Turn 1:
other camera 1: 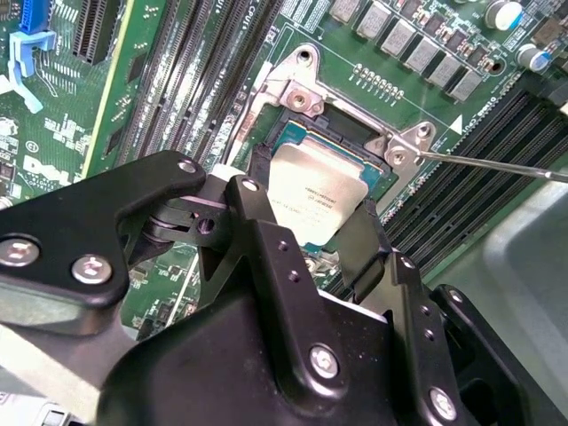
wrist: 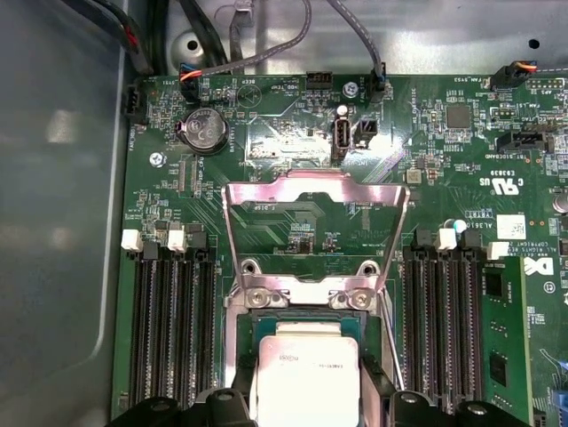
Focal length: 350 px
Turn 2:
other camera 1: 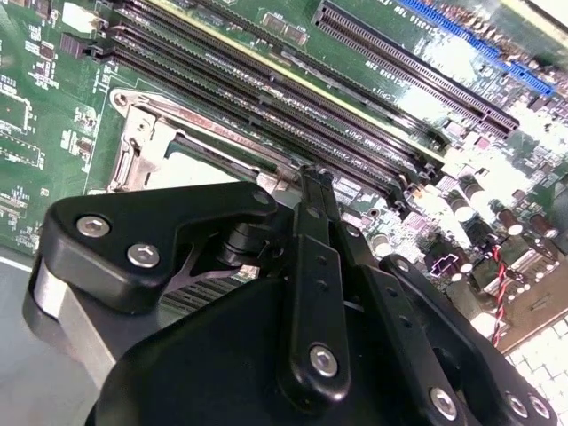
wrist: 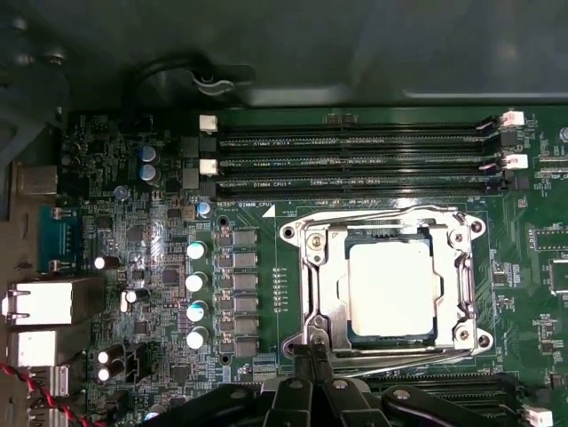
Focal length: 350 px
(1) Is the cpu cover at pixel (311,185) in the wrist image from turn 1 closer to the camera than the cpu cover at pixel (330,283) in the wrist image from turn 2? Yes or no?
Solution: yes
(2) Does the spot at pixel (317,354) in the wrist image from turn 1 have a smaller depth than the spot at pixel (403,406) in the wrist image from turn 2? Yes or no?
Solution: no
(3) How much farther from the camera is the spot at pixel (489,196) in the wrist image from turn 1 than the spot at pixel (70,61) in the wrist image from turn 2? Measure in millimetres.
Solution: 34
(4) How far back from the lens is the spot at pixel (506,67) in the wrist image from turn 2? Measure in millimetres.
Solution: 148
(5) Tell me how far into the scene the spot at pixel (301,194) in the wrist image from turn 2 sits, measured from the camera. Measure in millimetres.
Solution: 173
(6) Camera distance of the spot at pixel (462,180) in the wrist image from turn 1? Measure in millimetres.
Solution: 165
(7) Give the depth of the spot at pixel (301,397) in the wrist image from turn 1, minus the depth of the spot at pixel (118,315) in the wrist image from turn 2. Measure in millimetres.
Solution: -25
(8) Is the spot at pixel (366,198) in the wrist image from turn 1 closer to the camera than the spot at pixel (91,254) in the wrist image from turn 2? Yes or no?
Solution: yes
